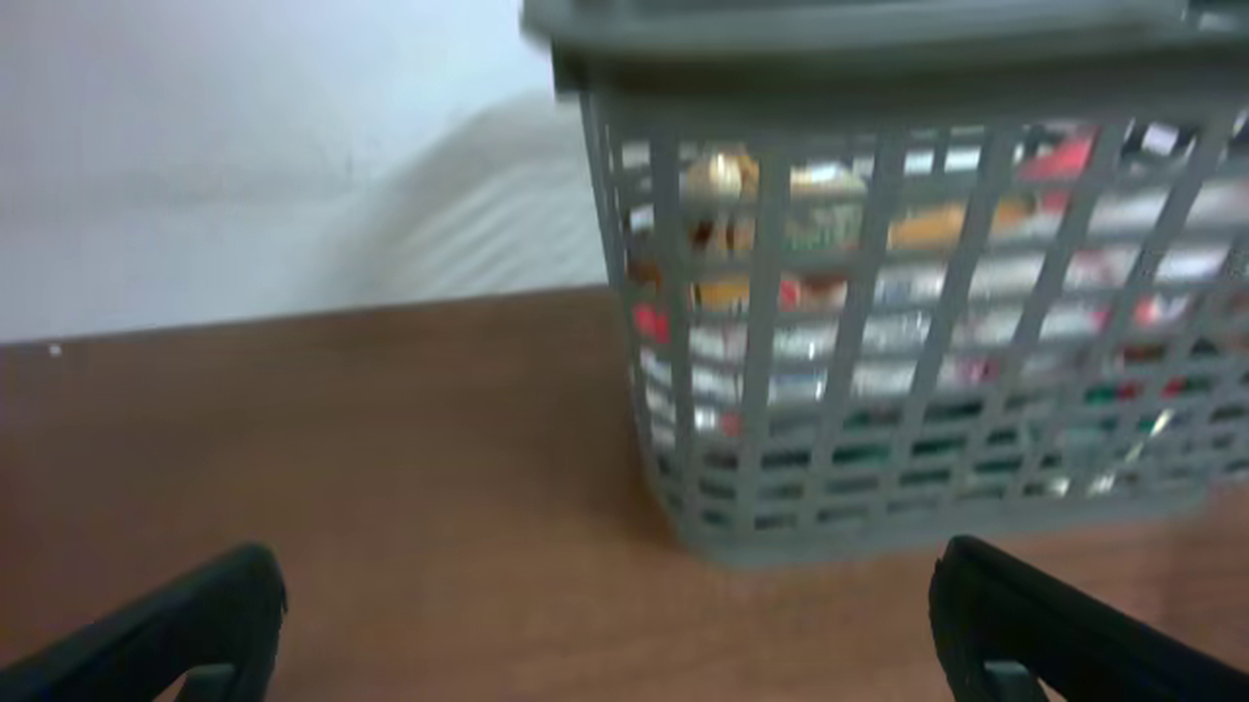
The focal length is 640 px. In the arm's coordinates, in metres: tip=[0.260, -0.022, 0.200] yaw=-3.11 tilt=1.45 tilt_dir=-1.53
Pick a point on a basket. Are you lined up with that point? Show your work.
Basket: at (898, 293)
Going straight down, the gripper lands: below the picture
Gap right in the picture ≈ 0.097 m
Gap up in the picture ≈ 0.139 m
Picture right, in the arm's axes = (cos(yaw), sin(yaw)) = (cos(-3.11), sin(-3.11)) = (-1.000, -0.032)
Picture up, in the arm's axes = (-sin(yaw), cos(yaw)) = (0.032, -1.000)
Move = gap right * picture right + gap up * picture up = 0.097 * (-1.000, -0.032) + 0.139 * (0.032, -1.000) = (-0.093, -0.142) m
Goal = tip + move = (0.260, -0.022) + (-0.093, -0.142) = (0.167, -0.164) m
Length of the move = sqrt((-0.093)^2 + (-0.142)^2) = 0.170 m
Lined up (within 0.02 m)? 0.170 >= 0.02, so no
